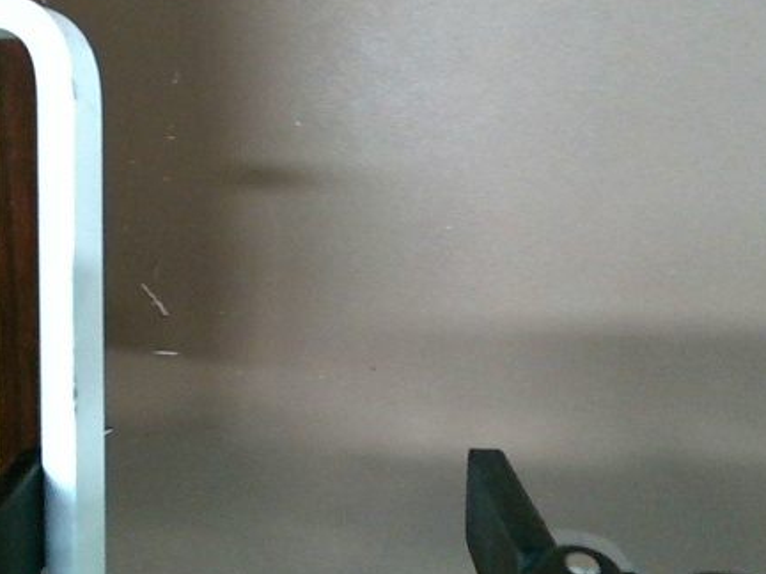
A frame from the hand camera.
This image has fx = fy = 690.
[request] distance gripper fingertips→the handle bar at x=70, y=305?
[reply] 2.6 inches
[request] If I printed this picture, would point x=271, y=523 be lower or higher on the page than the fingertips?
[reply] lower
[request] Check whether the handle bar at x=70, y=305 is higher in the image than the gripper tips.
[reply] yes
